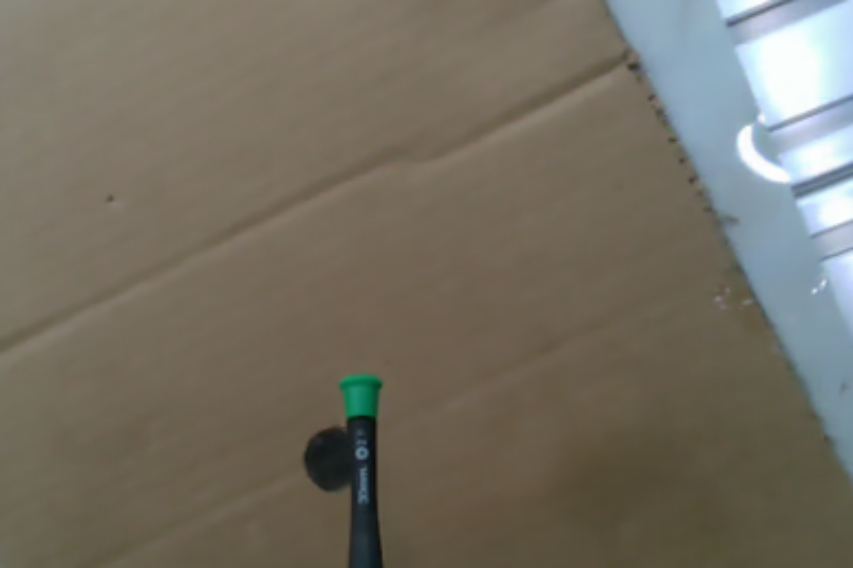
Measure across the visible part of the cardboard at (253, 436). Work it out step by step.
Real size ~ 28.7 cm
Edge pixels: (1, 563), (707, 210)
Size in the image = sqrt((707 - 1)**2 + (563 - 210)**2) = 789 px
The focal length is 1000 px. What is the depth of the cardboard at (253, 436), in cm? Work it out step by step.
Distance from the camera = focal length * real size / size in the image = 1000 * 28.7 / 789 = 36.4 cm
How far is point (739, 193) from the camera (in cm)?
34.5
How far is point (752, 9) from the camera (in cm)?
34.4
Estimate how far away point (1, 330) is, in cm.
37.2
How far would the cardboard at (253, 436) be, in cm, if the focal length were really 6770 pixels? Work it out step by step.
Distance from the camera = focal length * real size / size in the image = 6770 * 28.7 / 789 = 246.3 cm
